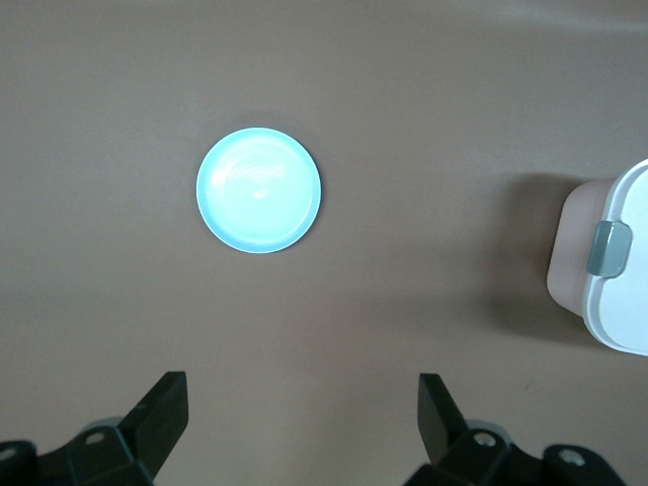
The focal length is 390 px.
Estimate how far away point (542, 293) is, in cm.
61.8
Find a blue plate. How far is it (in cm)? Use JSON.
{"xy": [259, 188], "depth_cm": 59.2}
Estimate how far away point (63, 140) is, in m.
0.59
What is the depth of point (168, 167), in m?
0.59
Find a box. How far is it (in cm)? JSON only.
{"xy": [618, 265], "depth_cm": 45.4}
